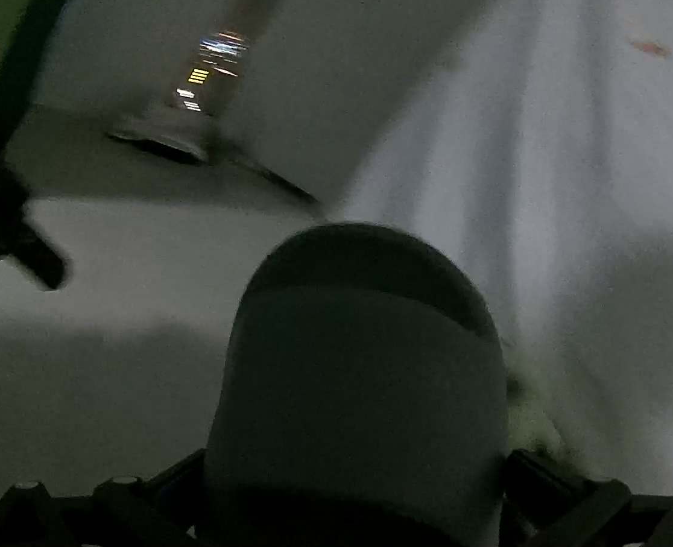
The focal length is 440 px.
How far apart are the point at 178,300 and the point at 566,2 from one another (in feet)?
2.713

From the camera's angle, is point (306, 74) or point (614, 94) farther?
point (306, 74)

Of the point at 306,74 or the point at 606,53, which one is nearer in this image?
the point at 606,53

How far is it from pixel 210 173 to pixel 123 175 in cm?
24.4

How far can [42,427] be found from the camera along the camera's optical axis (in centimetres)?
26.6

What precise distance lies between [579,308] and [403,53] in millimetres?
645

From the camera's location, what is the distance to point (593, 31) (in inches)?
23.96

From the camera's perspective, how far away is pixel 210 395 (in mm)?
401

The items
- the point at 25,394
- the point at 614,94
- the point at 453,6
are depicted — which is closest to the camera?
the point at 25,394

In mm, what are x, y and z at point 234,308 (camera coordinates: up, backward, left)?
(-41, -544, 126)

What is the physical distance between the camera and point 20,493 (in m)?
0.070

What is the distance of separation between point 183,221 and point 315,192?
0.448 metres

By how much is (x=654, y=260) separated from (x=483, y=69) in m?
0.487

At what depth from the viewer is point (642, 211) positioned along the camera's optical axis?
529mm

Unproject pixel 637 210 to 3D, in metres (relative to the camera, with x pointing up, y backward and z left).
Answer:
(0.108, -0.535, -0.424)

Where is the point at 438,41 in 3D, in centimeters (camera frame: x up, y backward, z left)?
(52.4, -88.6, -21.3)

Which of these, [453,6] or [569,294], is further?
[453,6]

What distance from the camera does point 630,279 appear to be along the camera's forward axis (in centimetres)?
53.1

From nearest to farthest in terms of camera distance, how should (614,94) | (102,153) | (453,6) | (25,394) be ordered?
(25,394) → (614,94) → (102,153) → (453,6)

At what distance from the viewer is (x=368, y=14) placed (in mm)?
813

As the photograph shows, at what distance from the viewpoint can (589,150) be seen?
0.604 meters

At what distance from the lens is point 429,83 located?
88.1 cm

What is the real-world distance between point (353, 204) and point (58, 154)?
0.613 m
